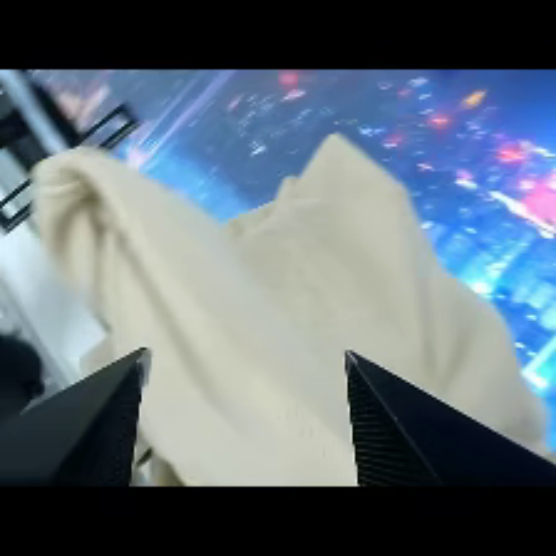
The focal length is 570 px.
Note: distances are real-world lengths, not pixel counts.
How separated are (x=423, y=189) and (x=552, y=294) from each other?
0.519 ft

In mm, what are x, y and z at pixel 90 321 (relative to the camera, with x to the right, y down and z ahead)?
(-194, 20, 736)

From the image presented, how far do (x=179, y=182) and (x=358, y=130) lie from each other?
237 mm

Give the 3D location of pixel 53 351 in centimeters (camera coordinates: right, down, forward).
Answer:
(-24.8, 6.0, 75.2)

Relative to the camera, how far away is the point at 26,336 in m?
0.767

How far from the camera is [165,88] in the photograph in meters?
0.805

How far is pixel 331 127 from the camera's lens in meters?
0.643

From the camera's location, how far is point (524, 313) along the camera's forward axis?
0.481m

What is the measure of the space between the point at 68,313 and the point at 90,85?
38.0 centimetres

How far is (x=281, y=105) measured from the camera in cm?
69.1

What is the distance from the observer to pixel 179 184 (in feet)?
2.398

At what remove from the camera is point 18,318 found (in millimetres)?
799

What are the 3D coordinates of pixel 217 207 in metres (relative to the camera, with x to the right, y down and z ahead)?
(-0.029, -0.120, 0.689)

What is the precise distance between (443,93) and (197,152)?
0.303 meters

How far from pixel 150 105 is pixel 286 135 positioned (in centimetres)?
24.4

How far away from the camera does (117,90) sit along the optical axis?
0.856 metres

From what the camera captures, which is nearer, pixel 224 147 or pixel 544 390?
pixel 544 390

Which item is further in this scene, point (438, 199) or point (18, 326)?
point (18, 326)

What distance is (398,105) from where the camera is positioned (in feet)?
1.998

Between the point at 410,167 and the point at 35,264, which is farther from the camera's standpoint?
the point at 35,264

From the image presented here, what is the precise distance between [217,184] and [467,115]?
29.1 centimetres
